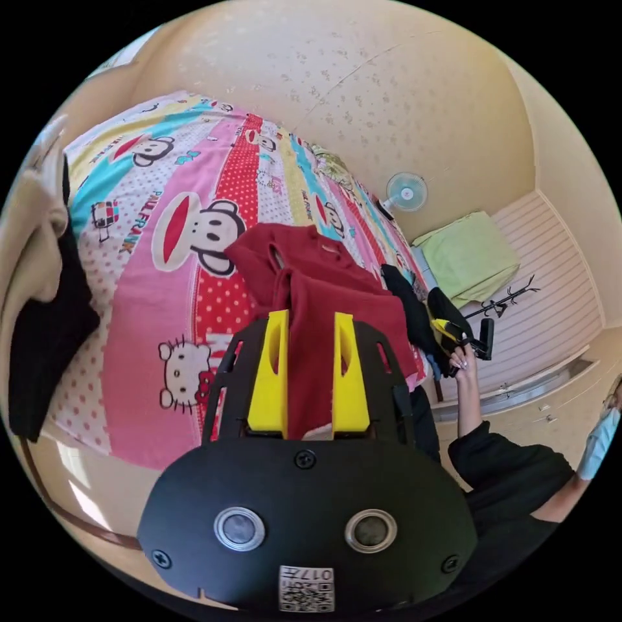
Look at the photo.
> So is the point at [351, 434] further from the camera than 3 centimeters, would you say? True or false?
true
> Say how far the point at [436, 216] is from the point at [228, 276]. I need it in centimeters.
264.8 centimeters
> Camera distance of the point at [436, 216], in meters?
1.843 meters
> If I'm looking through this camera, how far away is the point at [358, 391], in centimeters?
7.4 centimeters
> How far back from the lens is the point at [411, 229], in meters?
2.074 meters
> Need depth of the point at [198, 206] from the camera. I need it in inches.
11.5 inches
